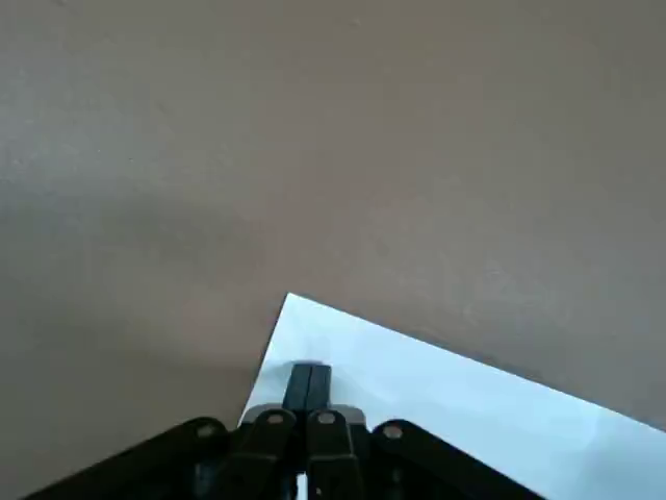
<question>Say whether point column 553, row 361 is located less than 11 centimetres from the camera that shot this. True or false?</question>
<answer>False</answer>
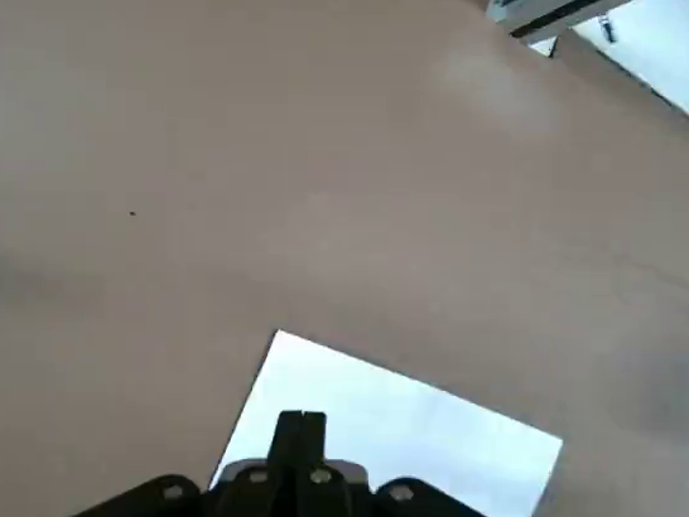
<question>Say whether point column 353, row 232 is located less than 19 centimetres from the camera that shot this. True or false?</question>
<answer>False</answer>
